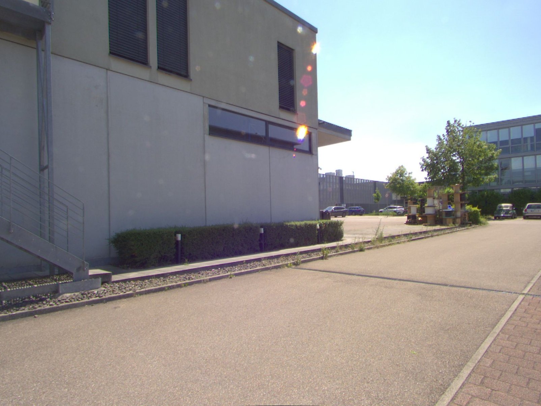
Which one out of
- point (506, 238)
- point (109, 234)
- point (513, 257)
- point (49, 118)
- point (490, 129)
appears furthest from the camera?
point (490, 129)

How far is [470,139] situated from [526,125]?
9817mm

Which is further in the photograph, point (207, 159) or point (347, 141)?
point (347, 141)

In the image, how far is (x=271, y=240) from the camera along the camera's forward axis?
35.6ft

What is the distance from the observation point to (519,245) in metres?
11.9

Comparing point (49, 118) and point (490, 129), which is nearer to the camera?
point (49, 118)

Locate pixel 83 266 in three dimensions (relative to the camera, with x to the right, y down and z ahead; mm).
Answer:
(-3368, 1104, 6083)

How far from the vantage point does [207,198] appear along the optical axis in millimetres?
10644

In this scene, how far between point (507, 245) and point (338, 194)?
67129 mm

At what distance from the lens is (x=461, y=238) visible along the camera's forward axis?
15485 millimetres

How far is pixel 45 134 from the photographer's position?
7348 mm

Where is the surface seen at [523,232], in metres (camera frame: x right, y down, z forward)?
(13.98, 1.55, 17.88)

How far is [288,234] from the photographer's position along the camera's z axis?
11.4 metres

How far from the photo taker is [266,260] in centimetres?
882

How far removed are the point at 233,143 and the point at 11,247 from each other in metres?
6.64

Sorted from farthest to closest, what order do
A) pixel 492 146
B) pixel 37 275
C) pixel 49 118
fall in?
pixel 492 146
pixel 49 118
pixel 37 275

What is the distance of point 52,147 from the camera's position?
6.87 meters

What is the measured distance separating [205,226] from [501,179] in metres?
43.5

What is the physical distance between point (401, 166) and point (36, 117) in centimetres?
4583

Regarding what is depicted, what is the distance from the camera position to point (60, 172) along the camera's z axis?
25.8 ft

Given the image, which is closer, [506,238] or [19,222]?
[19,222]

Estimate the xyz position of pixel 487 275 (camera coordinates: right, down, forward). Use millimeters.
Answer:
(4612, 1471, 6873)

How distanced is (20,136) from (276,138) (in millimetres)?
10004
